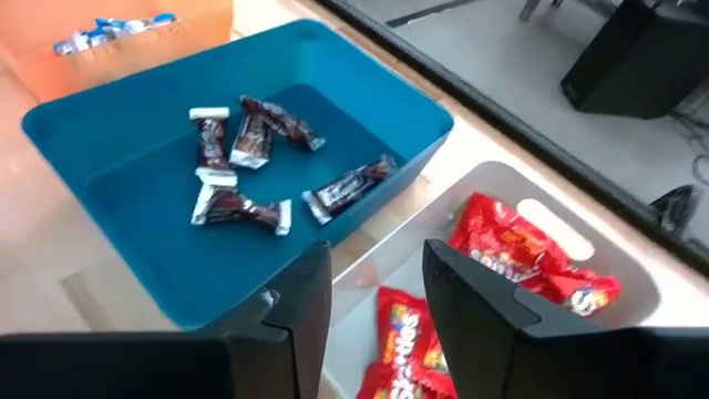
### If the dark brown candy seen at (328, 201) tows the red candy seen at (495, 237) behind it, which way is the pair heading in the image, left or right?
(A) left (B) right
A

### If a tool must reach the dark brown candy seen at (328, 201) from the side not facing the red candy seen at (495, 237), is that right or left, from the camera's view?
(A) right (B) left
B

